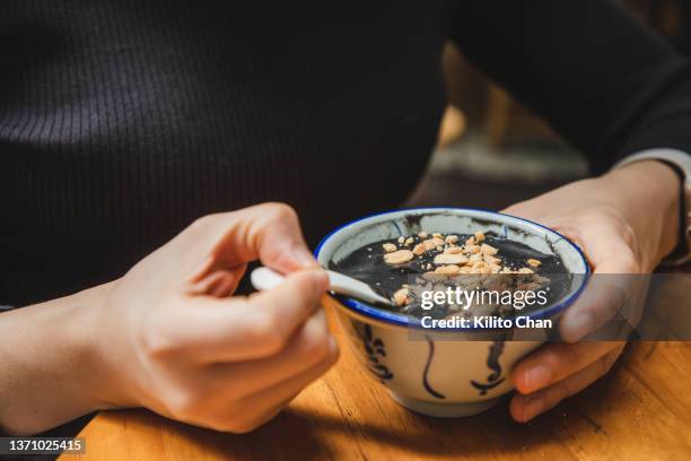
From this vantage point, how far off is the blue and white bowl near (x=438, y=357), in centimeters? 35.8
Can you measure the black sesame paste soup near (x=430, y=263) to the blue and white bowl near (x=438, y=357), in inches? 2.5
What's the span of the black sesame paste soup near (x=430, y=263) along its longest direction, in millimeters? 109
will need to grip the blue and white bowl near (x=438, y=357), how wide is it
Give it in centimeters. 9.9
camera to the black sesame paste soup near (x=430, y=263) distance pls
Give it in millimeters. 410
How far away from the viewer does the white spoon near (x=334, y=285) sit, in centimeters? 36.4
